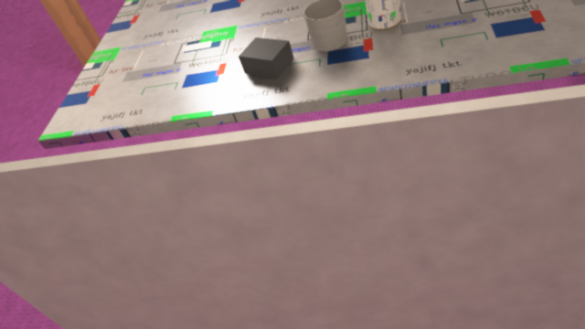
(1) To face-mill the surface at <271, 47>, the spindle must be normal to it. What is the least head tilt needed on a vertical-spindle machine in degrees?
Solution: 0 deg
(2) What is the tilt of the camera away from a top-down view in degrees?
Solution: 46 deg
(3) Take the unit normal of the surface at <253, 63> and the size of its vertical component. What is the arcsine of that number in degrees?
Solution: 1 deg
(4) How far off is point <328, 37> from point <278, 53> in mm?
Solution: 118 millimetres
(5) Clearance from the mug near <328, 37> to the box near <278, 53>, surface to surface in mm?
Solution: 51 millimetres
